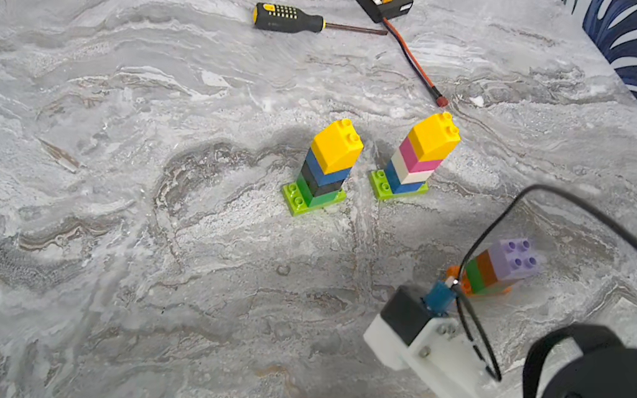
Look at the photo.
What distance separates the spot at (395, 47) from the spot at (60, 98) in millimetres? Return JSON.
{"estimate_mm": 428}
I need to know which is nearer the camera, the spot at (60, 98) or the spot at (532, 69). Return JSON.
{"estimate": "spot at (60, 98)"}
What's the z-distance of the spot at (125, 148) from the camera in millimetres? Return JSON.
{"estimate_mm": 421}
What depth would a depth sensor at the camera report for the spot at (199, 22) in millimetres? Return JSON.
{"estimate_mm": 539}
Could you estimate how much farther the spot at (395, 47) is from the camera than the spot at (162, 231) in millimetres? Return JSON.
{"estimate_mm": 227}
Report the point-to-point distance between the spot at (199, 22) and the spot at (125, 148). (Unit: millimetres) Return JSON.
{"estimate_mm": 201}
How far apart are the spot at (532, 69) and the spot at (456, 136) in real space, point to point in millimetres? Return JSON.
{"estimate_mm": 346}
